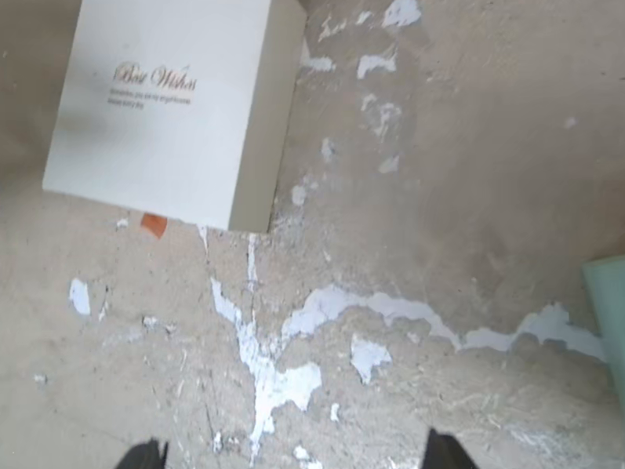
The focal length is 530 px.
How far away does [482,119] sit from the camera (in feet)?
0.649

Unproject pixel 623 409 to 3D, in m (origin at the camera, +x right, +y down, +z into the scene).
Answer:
(0.097, 0.050, 0.178)

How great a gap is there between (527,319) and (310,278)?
0.263 ft

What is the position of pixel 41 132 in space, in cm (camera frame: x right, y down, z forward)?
(-14.3, -5.1, 26.7)

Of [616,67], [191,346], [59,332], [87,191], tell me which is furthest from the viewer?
[59,332]

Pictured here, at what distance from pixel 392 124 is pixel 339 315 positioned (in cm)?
7.4

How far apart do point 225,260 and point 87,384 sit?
0.090 m

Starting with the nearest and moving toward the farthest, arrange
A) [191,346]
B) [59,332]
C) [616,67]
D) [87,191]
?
[616,67] < [87,191] < [191,346] < [59,332]

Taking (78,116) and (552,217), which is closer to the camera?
(552,217)

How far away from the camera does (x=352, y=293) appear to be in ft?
0.696

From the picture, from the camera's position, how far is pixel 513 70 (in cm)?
19.5

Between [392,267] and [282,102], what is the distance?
76 mm

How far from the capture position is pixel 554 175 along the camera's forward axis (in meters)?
0.190

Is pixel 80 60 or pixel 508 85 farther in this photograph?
pixel 80 60

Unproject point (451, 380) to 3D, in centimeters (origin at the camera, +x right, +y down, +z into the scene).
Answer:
(4.9, 4.8, 20.0)

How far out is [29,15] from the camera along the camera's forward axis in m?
0.274

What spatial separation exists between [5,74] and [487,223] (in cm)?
26.0

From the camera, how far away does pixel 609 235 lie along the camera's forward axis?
7.26 inches

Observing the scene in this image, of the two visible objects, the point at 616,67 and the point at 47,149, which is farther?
the point at 47,149

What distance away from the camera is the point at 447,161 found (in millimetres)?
202

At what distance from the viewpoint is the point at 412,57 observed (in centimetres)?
20.6

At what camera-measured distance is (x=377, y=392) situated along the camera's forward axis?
0.683ft

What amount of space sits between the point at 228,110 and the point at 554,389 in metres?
0.144
